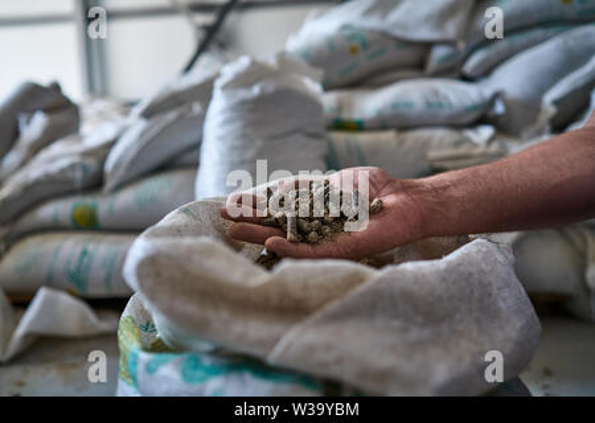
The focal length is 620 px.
Nearer to camera: point (561,168), or point (452,296)?
=> point (452,296)
Nearer to camera: the handful of feed pellets, or point (303,345)?
=> point (303,345)
Say the depth of point (407,329). In meters, please.
=> 0.433
Give the 3D distance separating point (452,296) and the handful of feed pellets at pixel (312,214). In meters, please.
=> 0.167
